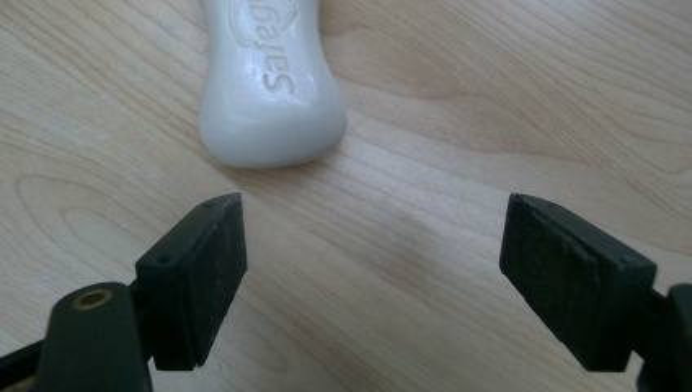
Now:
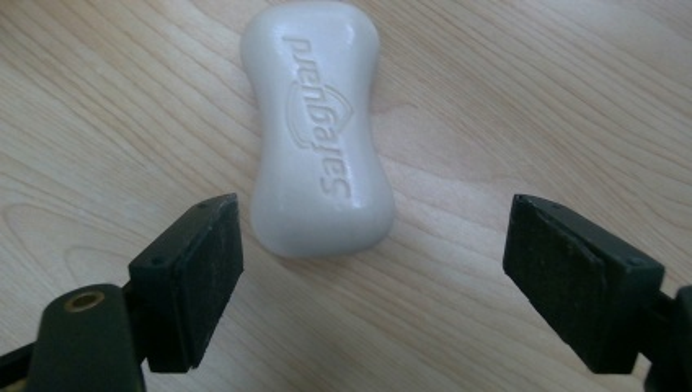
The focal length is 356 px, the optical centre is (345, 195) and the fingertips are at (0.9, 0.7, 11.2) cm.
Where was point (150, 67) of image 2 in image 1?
out of view
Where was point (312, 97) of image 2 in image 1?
out of view
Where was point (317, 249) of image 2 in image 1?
[265, 152]
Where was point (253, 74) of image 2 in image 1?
out of view
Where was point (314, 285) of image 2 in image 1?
[272, 206]
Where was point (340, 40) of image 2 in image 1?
out of view
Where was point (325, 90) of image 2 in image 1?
out of view
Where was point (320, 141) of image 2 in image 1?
[263, 39]
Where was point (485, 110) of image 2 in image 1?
[441, 29]
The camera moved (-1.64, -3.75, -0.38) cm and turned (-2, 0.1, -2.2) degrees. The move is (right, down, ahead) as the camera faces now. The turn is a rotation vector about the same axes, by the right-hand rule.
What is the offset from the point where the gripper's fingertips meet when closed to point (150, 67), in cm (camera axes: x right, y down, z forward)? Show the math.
In image 1: out of view, so can't triangulate
Depth by eye ≈ 14.7 cm
Right of the camera = (x - centre x) · depth / focal length = (150 - 345) · 14.7 / 356 = -8.1 cm
Down from the camera = (y - centre y) · depth / focal length = (67 - 195) · 14.7 / 356 = -5.3 cm
Offset = (right, down, depth) - fingertips = (-8.1, -5.3, 14.7) - (0.9, 0.7, 11.2) = (-9.0, -6.0, 3.5) cm
If I closed now, would that point be between the fingertips? no
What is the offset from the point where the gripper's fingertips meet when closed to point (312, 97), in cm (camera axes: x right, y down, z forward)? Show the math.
In image 1: out of view, so can't triangulate
Depth by eye ≈ 11.8 cm
Right of the camera = (x - centre x) · depth / focal length = (312 - 345) · 11.8 / 356 = -1.1 cm
Down from the camera = (y - centre y) · depth / focal length = (97 - 195) · 11.8 / 356 = -3.2 cm
Offset = (right, down, depth) - fingertips = (-1.1, -3.2, 11.8) - (0.9, 0.7, 11.2) = (-2.0, -3.9, 0.6) cm
If I closed now, would that point be between the fingertips? no
